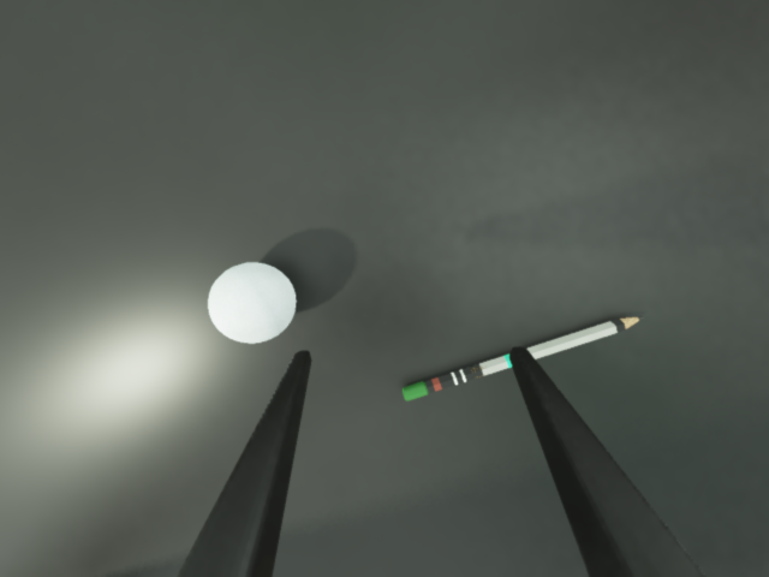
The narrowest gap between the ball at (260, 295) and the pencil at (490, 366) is 0.08 m.
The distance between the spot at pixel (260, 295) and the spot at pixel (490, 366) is 0.13 m.
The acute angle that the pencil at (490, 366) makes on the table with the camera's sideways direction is 19°.
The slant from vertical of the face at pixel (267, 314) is 52°.
